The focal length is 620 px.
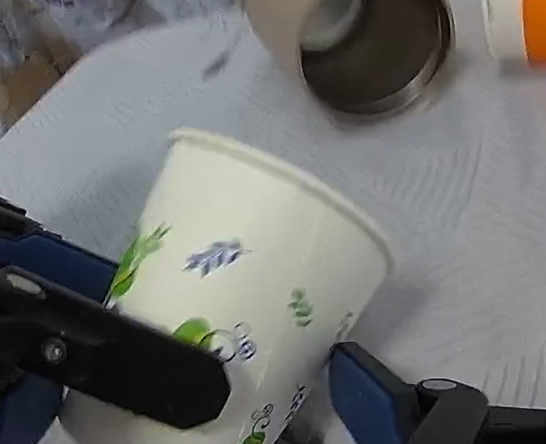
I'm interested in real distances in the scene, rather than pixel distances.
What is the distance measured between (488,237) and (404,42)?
116mm

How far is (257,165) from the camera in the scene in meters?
0.135

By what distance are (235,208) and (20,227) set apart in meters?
0.083

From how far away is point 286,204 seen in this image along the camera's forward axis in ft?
0.437

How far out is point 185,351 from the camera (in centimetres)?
11.9

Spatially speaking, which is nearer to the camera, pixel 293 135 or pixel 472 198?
pixel 472 198

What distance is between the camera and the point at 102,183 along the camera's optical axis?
318 mm

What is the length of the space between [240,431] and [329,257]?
4.3 cm

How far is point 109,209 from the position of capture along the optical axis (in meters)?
0.297

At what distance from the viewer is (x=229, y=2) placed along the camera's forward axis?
1.005 metres

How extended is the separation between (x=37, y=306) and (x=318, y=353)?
0.065 metres

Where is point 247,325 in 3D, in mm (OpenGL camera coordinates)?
(-5, -22, -131)

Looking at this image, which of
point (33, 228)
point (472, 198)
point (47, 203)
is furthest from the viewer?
point (47, 203)

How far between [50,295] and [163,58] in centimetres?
33.7

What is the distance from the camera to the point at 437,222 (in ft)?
0.712

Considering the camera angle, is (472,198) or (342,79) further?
(342,79)

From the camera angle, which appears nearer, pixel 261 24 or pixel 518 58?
pixel 518 58

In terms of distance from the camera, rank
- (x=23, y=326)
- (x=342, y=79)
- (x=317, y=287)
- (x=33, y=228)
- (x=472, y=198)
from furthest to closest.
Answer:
(x=342, y=79)
(x=472, y=198)
(x=33, y=228)
(x=317, y=287)
(x=23, y=326)

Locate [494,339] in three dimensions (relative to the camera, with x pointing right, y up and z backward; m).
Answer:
(0.066, -0.034, -0.173)

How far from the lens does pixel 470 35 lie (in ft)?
1.008

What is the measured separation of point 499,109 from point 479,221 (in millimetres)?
69

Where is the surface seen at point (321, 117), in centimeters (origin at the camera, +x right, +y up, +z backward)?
(2.4, 4.9, -29.4)

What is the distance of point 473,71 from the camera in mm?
281
